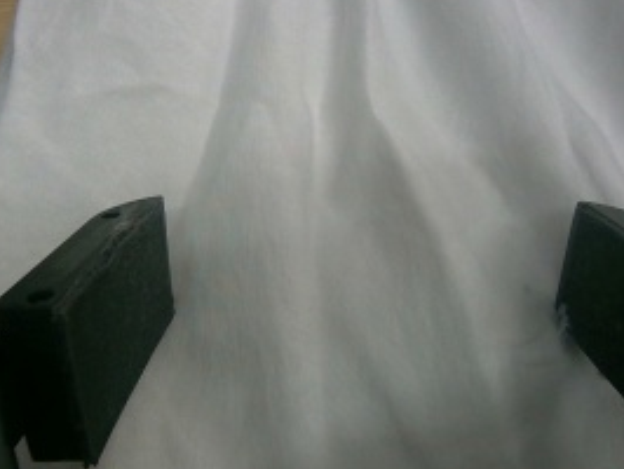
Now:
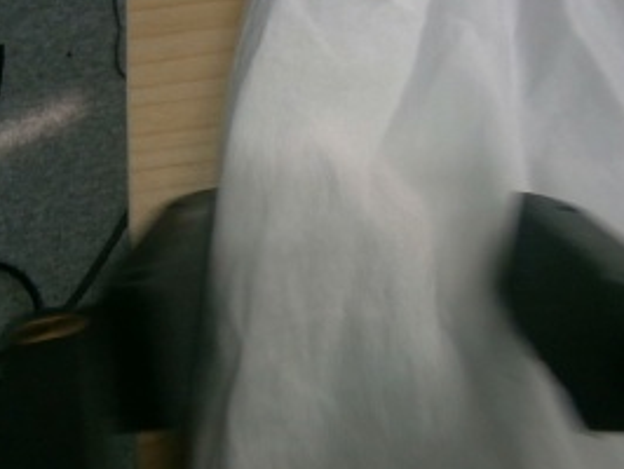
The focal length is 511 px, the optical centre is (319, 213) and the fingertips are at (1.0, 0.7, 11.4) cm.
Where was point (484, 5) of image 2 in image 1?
[281, 79]
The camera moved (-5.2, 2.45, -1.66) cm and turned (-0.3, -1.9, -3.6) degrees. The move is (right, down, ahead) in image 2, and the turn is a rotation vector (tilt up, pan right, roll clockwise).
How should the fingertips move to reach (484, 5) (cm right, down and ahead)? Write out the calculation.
Match in image 1: (281, 79)
Lens distortion: small
With the camera's turn undone = (281, 79) rotated by (0.3, 1.9, 3.6) degrees = (307, 75)
Disparity in x = 307 − 484 = -177 px
Pixels from centre = 307 − 319 = -12 px
Depth = (focal length × move right − pixels from centre × move ahead) / disparity = (511 × (-5.2) − (-12) × (-1.66)) / (-177) = (-2657.2 − 19.92) / (-177) = -2677.12 / (-177) = 15.1 cm
Right of the camera = (x − centre x) × depth / focal length = (484 − 319) × 15.1 / 511 = 4.9 cm
Down from the camera = (y − centre y) × depth / focal length = (5 − 213) × 15.1 / 511 = -6.1 cm
Offset = (right, down, depth) − fingertips = (4.9, -6.1, 15.1) − (1.0, 0.7, 11.4) = (3.9, -6.8, 3.7) cm
Between the fingers? no
